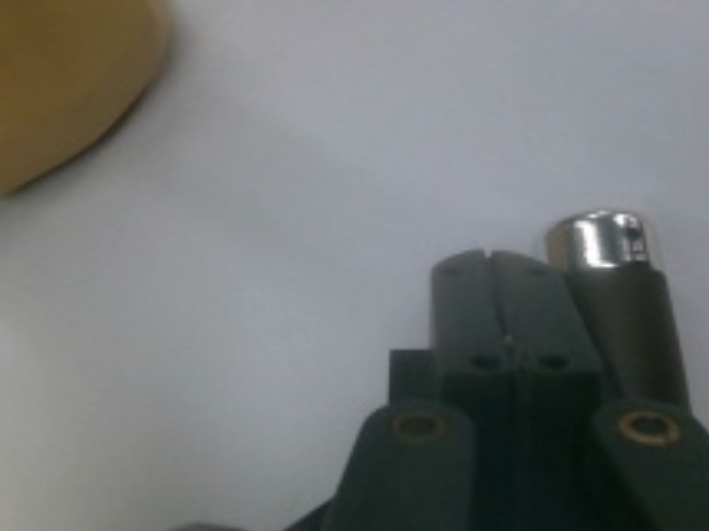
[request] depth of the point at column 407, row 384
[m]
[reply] about 0.084 metres
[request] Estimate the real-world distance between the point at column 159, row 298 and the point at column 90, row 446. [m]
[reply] about 0.028 metres
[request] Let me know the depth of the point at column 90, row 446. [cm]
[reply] about 12.8 centimetres
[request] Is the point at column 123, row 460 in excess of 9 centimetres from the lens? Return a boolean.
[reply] true
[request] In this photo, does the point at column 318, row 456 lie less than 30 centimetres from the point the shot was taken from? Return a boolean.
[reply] true
